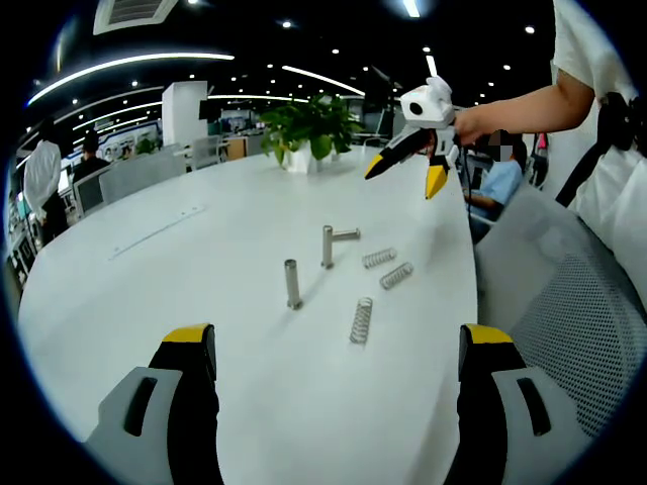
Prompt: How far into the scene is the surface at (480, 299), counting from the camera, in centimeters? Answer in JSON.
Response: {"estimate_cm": 24.8}

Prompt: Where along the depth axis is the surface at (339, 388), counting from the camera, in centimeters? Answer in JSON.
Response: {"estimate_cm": 14.1}

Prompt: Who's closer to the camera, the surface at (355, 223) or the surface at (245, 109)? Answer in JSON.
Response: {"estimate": "surface at (355, 223)"}

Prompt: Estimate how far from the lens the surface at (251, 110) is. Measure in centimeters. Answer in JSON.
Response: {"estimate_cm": 521.9}

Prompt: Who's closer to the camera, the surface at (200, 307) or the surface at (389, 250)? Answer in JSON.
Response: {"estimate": "surface at (200, 307)"}

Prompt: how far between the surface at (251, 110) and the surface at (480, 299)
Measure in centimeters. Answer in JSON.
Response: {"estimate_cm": 678.6}

